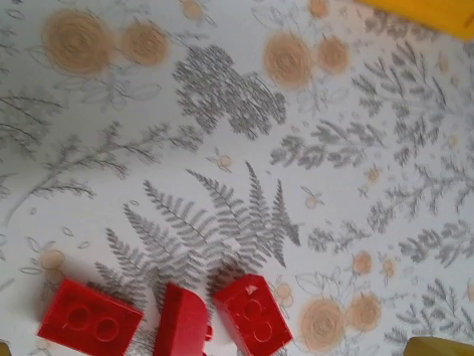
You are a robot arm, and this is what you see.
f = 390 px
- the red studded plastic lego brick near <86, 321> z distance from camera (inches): 8
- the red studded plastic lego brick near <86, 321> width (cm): 3
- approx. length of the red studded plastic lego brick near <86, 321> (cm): 5
